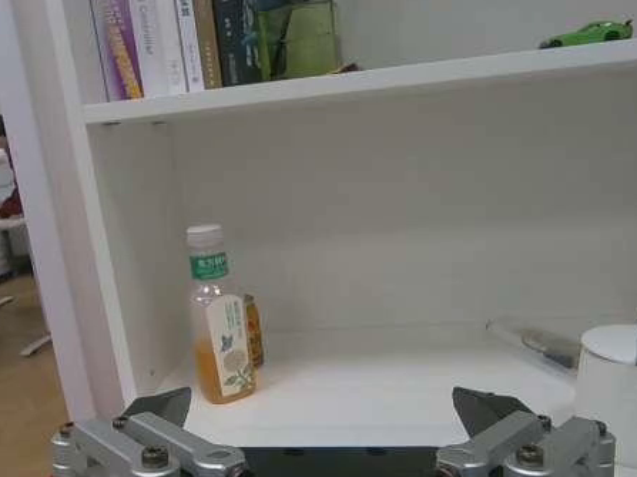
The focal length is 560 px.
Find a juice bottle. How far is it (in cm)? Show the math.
Pixel: (217, 303)
Edge pixels: (203, 225), (230, 401)
Apparent span = sqrt((230 - 203)^2 + (401 - 225)^2) = 178 px
Real span: about 20.4 cm
Distance = focal length * real span / apparent span = 560 * 20.4 / 178 = 64.2 cm
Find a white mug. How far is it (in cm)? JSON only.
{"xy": [636, 375], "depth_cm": 44.0}
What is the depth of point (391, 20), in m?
0.724
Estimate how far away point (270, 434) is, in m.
0.570
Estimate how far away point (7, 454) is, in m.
2.070
